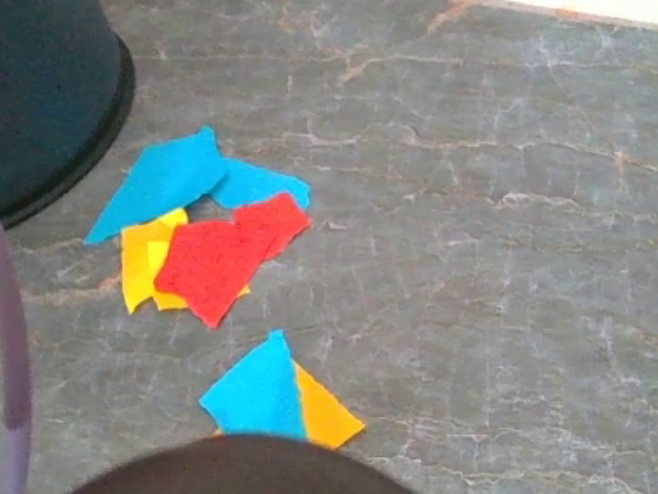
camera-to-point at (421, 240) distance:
0.360 metres
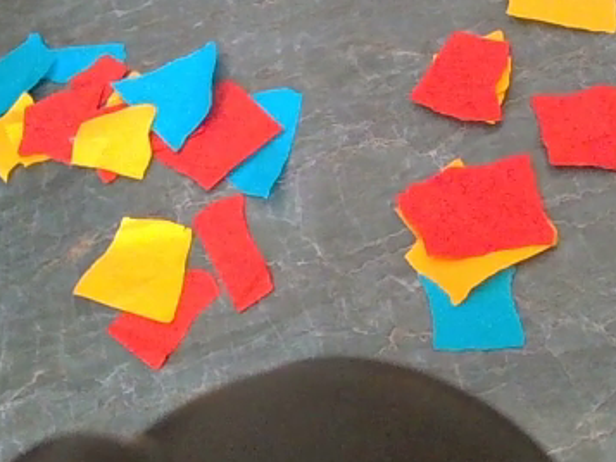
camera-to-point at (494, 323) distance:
0.297 metres
